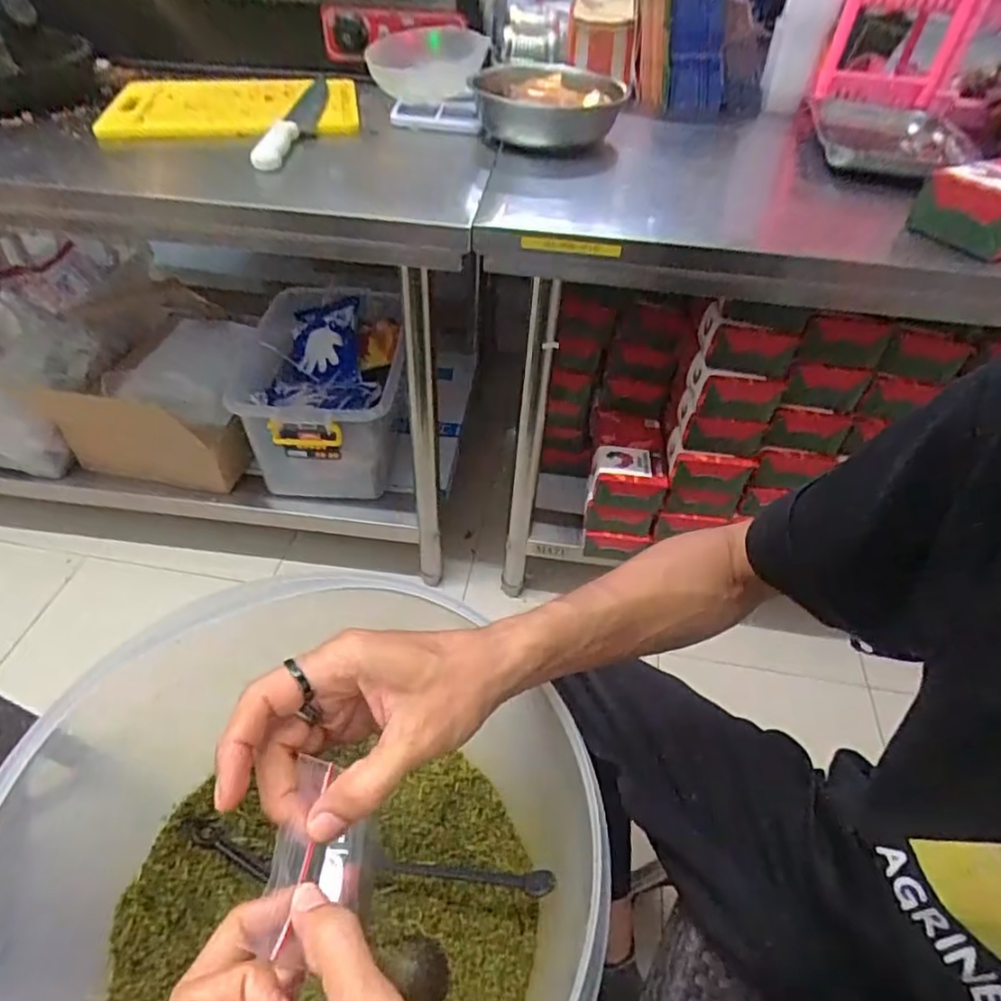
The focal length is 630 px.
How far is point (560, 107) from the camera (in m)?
0.839
